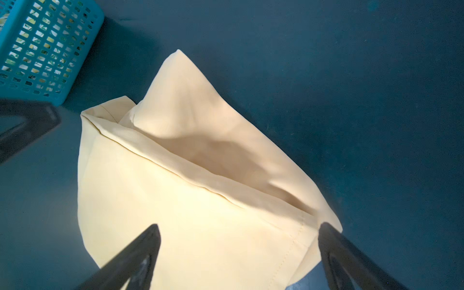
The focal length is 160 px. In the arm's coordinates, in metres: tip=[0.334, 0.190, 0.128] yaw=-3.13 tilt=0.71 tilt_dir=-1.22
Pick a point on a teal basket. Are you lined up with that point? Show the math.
Teal basket: at (49, 31)
Where the gripper would land if it went straight down: (261, 201)
Gap right in the image ≈ -0.315 m
Gap up in the image ≈ 0.240 m
Image right, in the arm's axes = (cos(yaw), sin(yaw)) = (cos(-3.13), sin(-3.13)) = (-1.000, -0.012)
Image up, in the arm's axes = (-sin(yaw), cos(yaw)) = (0.012, -1.000)
Move = gap right * image right + gap up * image up = -0.315 * (-1.000, -0.012) + 0.240 * (0.012, -1.000) = (0.318, -0.236) m
Target = tip + move = (0.334, 0.190) + (0.318, -0.236) = (0.652, -0.046) m
Distance to move = sqrt(0.318^2 + (-0.236)^2) = 0.396 m
Lined up (within 0.02 m)? 0.396 >= 0.02, so no
